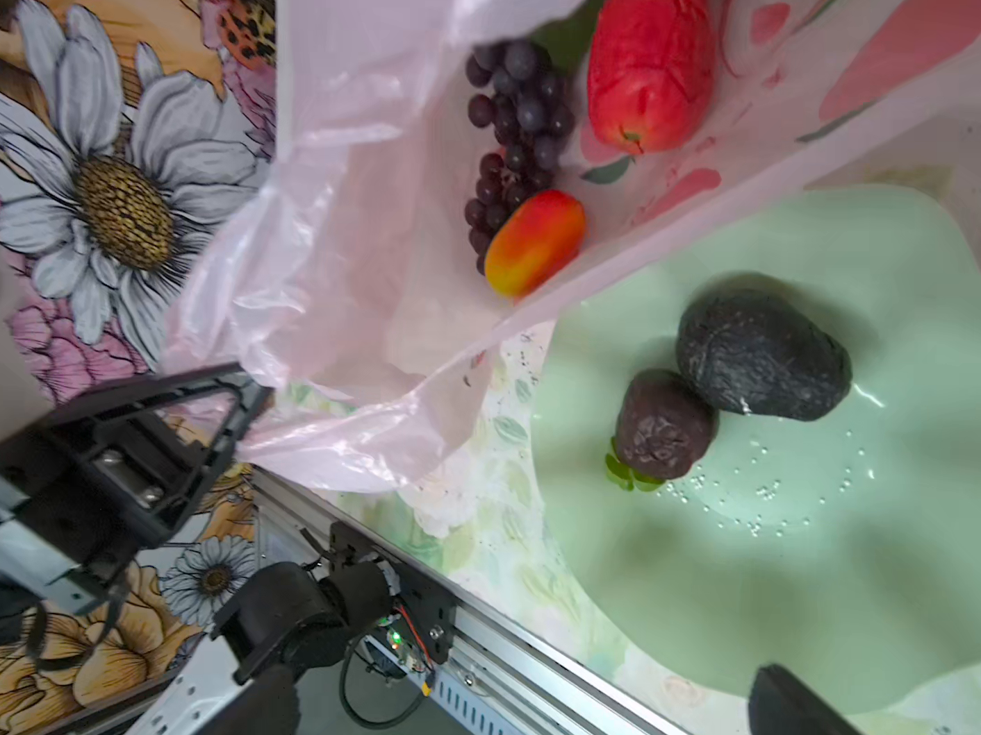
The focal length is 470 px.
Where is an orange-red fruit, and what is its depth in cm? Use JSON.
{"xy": [536, 241], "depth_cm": 29.9}
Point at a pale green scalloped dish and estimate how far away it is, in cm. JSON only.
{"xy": [879, 562], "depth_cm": 22.0}
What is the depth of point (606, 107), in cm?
24.3
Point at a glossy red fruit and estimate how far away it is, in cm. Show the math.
Position in the image: (652, 73)
Endpoints: (588, 70), (714, 70)
Size in the image = 714 - 588 = 126 px
True size ~ 6.3 cm
Depth = focal length * true size / size in the image = 470 * 6.3 / 126 = 23.5 cm
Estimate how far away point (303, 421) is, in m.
0.212
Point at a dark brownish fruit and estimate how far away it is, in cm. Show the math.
Position in the image: (664, 425)
Endpoints: (622, 403), (706, 451)
Size in the image = sqrt((706 - 622)**2 + (451 - 403)**2) = 97 px
True size ~ 5.0 cm
Depth = focal length * true size / size in the image = 470 * 5.0 / 97 = 24.2 cm
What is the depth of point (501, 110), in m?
0.299
